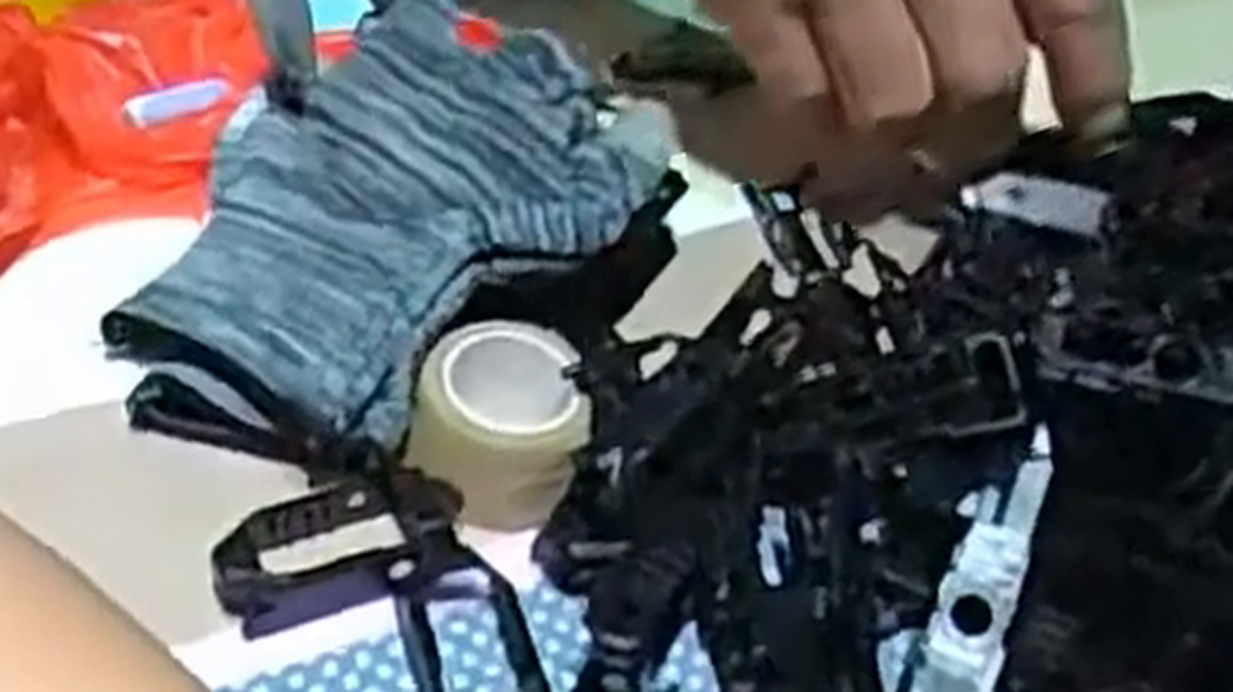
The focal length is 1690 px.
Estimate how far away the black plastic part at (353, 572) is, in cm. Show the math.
Edges: (213, 587), (458, 506)
Real size ≈ 5.1 cm
Size in pixels = sqrt((458 - 213)^2 + (587 - 506)^2) = 258 px
Depth = focal length * real size / size in pixels = 1690 * 5.1 / 258 = 33.4 cm
